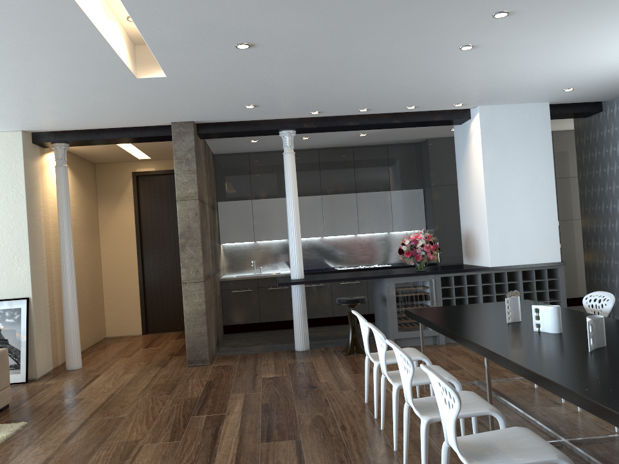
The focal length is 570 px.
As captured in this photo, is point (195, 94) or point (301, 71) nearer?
point (301, 71)

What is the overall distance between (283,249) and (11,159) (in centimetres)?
467

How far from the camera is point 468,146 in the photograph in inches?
305

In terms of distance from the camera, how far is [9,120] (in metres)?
6.29

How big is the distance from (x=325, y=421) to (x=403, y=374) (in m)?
1.38

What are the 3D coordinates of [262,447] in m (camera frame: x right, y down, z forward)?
(-0.34, 1.53, 4.06)

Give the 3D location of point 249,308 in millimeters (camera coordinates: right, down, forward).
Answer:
(-969, 1245, 9273)

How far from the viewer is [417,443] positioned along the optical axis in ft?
12.9

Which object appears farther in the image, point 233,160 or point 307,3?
point 233,160

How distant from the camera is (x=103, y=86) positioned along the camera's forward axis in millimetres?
5270

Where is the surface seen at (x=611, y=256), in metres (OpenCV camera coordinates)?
(4.08, 0.33, 7.74)

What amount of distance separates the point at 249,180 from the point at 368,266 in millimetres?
2502

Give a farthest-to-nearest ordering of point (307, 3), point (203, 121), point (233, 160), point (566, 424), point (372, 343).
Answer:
point (233, 160) → point (372, 343) → point (203, 121) → point (566, 424) → point (307, 3)

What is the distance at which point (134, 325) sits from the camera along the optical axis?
9.77m

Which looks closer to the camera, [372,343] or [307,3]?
[307,3]

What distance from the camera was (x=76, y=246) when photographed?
8.56 meters

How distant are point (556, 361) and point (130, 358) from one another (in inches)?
242

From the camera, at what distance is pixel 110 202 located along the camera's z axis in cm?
977

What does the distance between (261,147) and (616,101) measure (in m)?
5.11

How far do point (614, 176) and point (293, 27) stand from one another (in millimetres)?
5419

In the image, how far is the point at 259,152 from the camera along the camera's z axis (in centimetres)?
980

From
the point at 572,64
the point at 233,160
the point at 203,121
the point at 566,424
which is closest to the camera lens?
the point at 566,424

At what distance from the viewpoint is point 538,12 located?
4.19 metres
